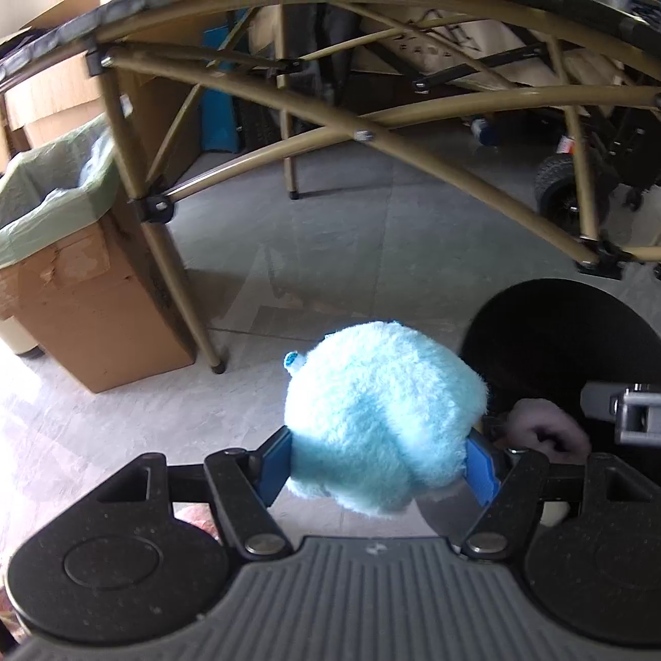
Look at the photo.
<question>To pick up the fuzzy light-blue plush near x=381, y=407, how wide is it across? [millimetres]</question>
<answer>Somewhere near 71 mm.</answer>
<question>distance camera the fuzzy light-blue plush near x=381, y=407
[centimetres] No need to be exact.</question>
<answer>It's 13 cm away.</answer>
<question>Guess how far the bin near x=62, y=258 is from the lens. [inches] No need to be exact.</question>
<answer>Maybe 11 in.</answer>
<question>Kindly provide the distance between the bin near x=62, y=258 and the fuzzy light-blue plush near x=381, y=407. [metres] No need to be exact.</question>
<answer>About 0.37 m apart.</answer>
